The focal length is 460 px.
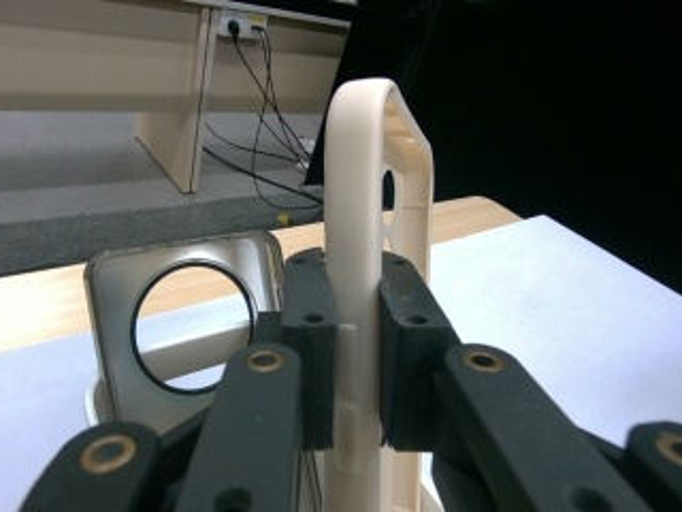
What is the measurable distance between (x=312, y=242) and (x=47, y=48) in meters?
1.215

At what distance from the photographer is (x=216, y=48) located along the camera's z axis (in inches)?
58.55

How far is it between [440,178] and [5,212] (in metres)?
1.377

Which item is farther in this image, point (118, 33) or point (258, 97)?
point (258, 97)

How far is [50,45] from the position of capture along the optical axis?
1223 mm

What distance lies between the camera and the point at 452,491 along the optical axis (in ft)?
0.239

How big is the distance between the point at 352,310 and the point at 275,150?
6.676ft

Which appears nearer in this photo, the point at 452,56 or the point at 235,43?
the point at 452,56

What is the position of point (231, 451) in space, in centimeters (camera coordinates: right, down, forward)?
(-1.3, 2.2, 5.2)

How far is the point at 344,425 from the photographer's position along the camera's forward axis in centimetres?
9.2

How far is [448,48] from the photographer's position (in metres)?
1.341

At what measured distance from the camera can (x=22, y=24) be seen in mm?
1160

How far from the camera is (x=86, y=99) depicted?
1.367 meters

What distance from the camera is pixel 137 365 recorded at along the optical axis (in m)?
0.166

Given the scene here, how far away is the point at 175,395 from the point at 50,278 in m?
0.242

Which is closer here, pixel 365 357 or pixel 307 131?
pixel 365 357

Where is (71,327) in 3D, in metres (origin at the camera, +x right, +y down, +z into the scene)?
(-0.194, 0.051, 0.317)
